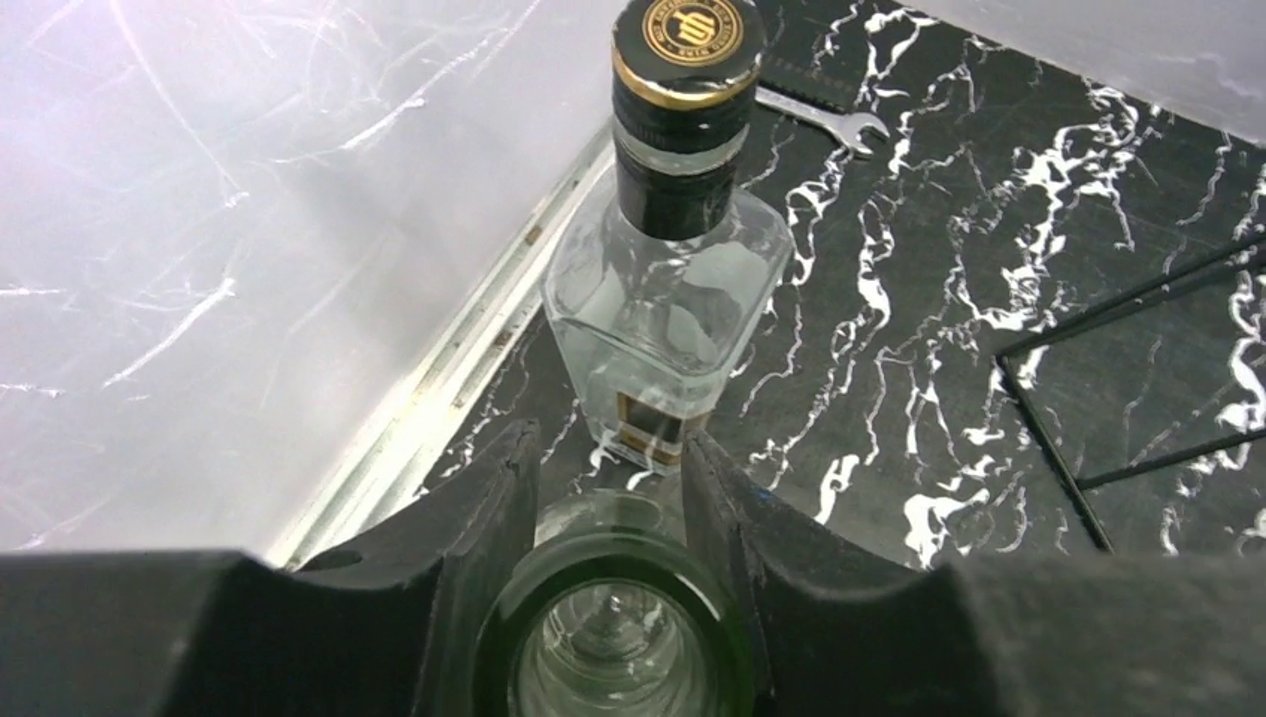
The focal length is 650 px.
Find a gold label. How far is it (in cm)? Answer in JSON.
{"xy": [691, 29], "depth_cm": 11.6}
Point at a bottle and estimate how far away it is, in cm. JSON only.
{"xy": [674, 245], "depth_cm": 16.4}
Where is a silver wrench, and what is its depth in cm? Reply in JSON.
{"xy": [845, 126], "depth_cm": 43.7}
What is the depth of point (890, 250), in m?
0.411
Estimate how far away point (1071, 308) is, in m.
0.396
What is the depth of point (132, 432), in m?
0.257
